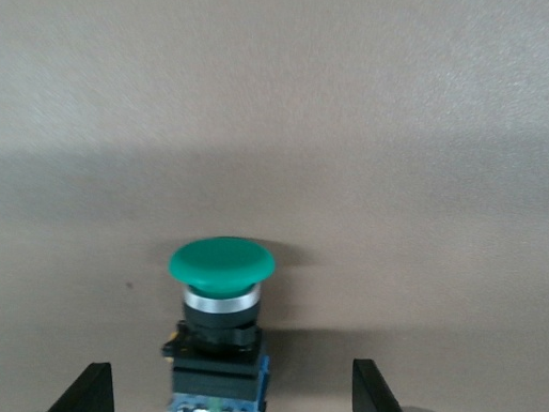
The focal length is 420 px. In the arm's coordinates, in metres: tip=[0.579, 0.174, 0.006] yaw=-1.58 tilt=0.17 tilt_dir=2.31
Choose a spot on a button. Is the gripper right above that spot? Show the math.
Button: at (220, 351)
Spot straight below the gripper: (234, 371)
Error right in the image ~ -0.003 m
Error up in the image ~ 0.014 m
Image right, in the arm's axes = (cos(yaw), sin(yaw)) = (cos(-1.58), sin(-1.58)) = (-0.009, -1.000)
Image up, in the arm's axes = (-sin(yaw), cos(yaw)) = (1.000, -0.009)
Move = error right * image right + error up * image up = -0.003 * (-0.009, -1.000) + 0.014 * (1.000, -0.009) = (0.014, 0.003) m
Target = tip + move = (0.579, 0.174) + (0.014, 0.003) = (0.593, 0.177) m
Distance to move = sqrt(0.014**2 + 0.003**2) = 0.014 m
Lined up (within 0.02 m)? 0.014 < 0.02, so yes
